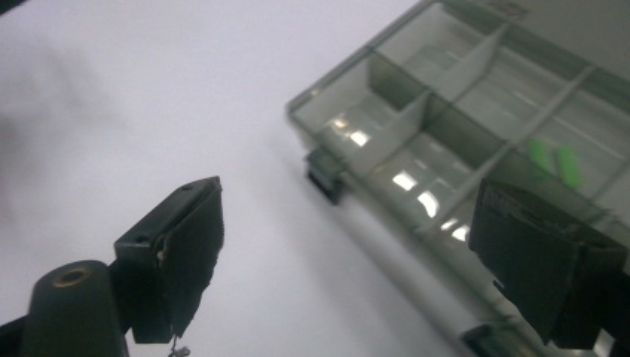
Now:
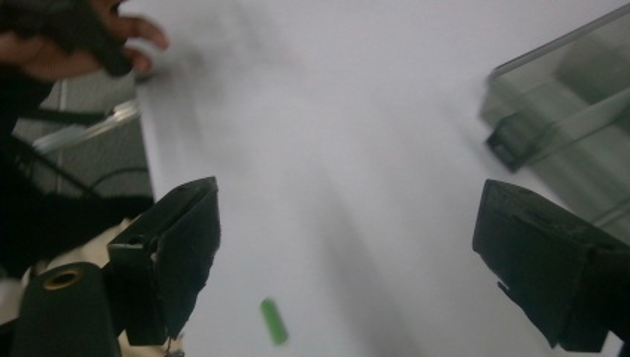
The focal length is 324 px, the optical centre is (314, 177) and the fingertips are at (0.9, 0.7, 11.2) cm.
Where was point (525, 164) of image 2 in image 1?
[344, 195]
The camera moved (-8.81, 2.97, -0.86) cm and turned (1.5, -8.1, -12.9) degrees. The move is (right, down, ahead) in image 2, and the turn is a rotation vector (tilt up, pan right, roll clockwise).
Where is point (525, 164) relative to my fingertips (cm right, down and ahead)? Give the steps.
In image 1: (344, 195)
Lens distortion: small
With the camera's turn undone = (344, 195) rotated by (-1.5, 8.1, 12.9) degrees = (385, 216)
Parallax in x = 385 − 525 = -140 px
Pixels from centre = 385 − 314 = 71 px
Depth = (focal length × move right − pixels from centre × move ahead) / parallax = (324 × (-8.81) − 71 × (-0.86)) / (-140) = (-2854.44 − (-61.06)) / (-140) = -2793.38 / (-140) = 20.0 cm
Right of the camera = (x − centre x) × depth / focal length = (525 − 314) × 20.0 / 324 = 13.0 cm
Down from the camera = (y − centre y) × depth / focal length = (164 − 177) × 20.0 / 324 = -0.8 cm
From the fingertips = (right, down, depth) − fingertips = (13.0, -0.8, 20.0) − (0.9, 0.7, 11.2) = (12.1, -1.5, 8.8) cm
Between the fingers? no
